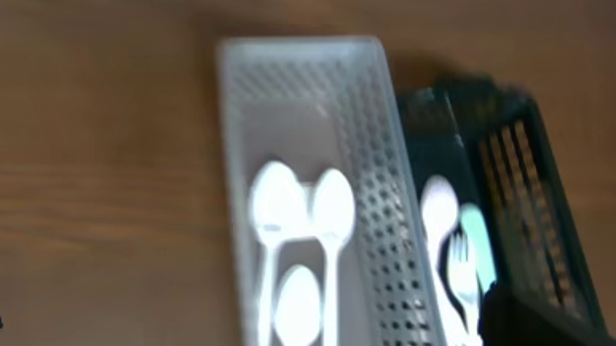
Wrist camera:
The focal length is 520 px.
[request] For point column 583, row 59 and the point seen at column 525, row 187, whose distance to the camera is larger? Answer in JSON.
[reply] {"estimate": "point column 583, row 59"}
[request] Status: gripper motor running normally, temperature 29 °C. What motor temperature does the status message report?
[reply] 29 °C
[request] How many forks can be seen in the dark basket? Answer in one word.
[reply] One
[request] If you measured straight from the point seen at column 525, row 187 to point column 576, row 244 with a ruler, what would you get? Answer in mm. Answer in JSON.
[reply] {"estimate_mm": 58}
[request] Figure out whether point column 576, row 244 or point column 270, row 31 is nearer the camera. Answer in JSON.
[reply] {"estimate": "point column 576, row 244"}
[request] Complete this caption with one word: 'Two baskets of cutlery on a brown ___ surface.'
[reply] Wooden
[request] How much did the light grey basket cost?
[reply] Can't tell from the photo
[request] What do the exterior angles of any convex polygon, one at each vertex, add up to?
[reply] They always add up to 360 degrees.
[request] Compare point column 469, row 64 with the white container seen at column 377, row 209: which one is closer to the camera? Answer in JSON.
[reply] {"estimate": "white container seen at column 377, row 209"}
